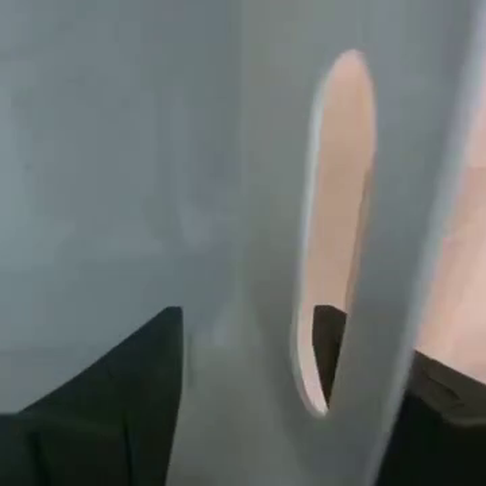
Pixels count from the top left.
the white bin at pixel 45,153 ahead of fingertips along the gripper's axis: 2.2cm.
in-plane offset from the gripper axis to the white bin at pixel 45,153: Left by 5.4cm / up by 3.8cm.
